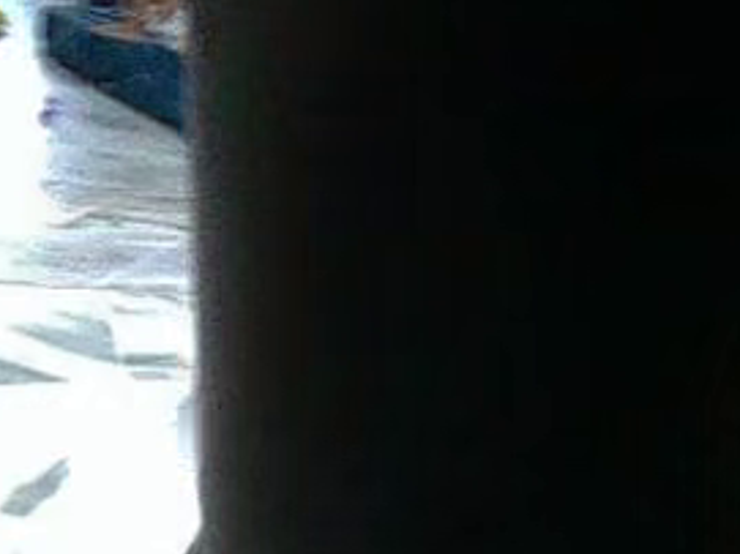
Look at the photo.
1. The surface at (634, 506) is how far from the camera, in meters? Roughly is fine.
Around 0.07 m
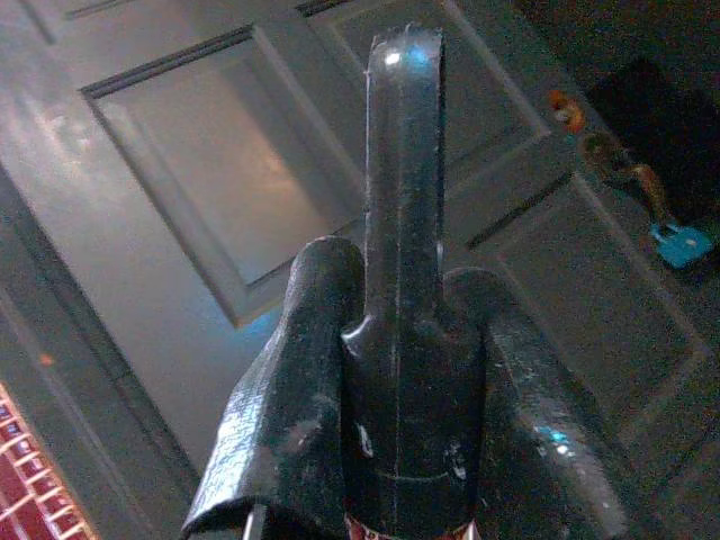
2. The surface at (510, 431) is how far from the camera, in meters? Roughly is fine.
Around 0.06 m
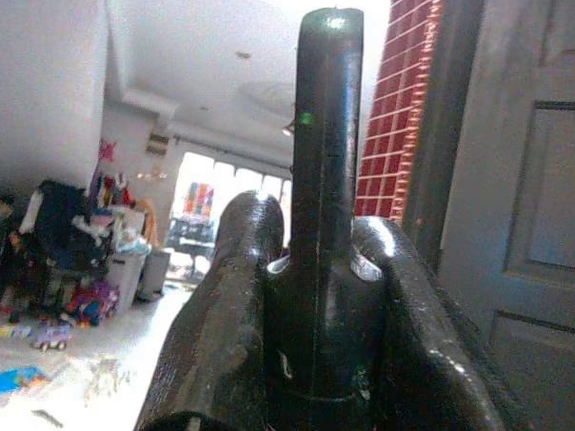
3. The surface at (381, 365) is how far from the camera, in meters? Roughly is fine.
Around 0.07 m
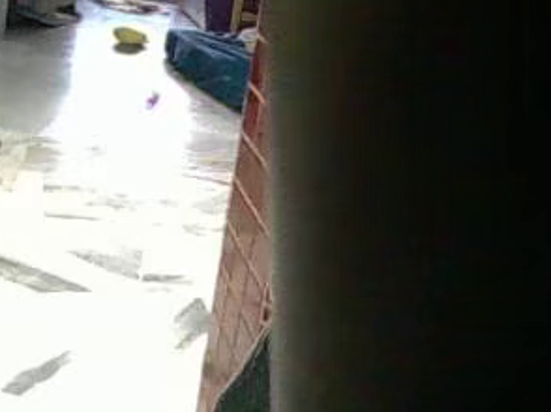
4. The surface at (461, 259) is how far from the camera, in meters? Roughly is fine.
Around 0.07 m
